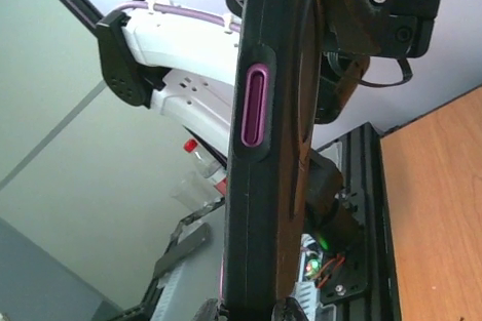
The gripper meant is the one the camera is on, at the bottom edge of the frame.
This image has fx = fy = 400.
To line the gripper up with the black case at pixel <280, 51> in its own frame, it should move 0.6 centimeters to the right and 5.5 centimeters up.
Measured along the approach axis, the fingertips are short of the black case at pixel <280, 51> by 3.0 centimeters.
